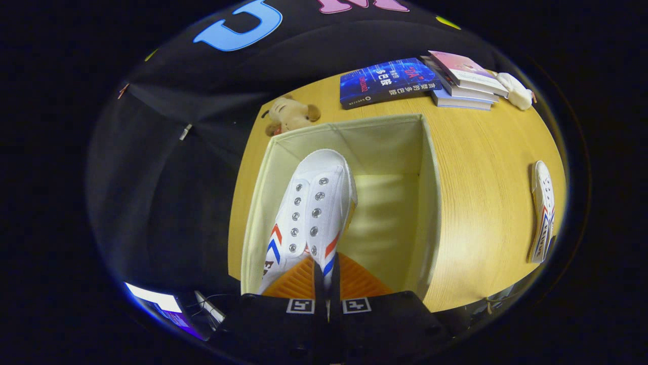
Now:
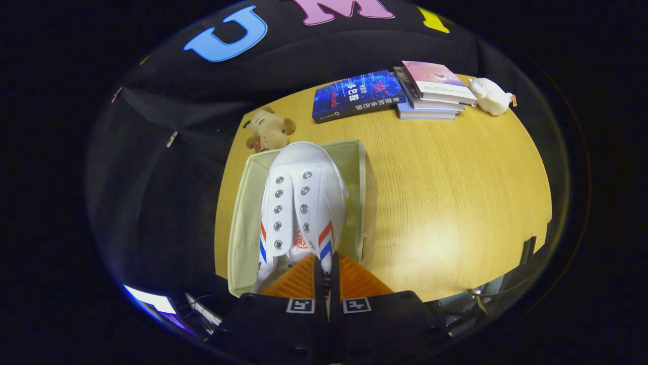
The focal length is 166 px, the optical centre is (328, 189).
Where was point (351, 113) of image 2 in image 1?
[384, 98]
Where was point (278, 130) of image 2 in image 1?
[301, 116]
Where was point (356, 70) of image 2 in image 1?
[381, 58]
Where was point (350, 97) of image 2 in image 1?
[382, 82]
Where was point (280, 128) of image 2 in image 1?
[304, 114]
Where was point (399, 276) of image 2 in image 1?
[441, 284]
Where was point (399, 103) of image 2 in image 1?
[435, 90]
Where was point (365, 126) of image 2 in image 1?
[401, 113]
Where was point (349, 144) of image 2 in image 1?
[406, 120]
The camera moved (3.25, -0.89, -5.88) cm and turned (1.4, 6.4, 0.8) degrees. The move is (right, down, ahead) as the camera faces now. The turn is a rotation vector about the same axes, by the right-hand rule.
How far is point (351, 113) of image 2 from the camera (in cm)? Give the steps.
Match in image 1: (384, 98)
Lens distortion: too large to triangulate
Estimated depth ≈ 41.4 cm
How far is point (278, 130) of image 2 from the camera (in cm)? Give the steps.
Match in image 1: (301, 116)
Lens distortion: too large to triangulate
Estimated depth ≈ 48.0 cm
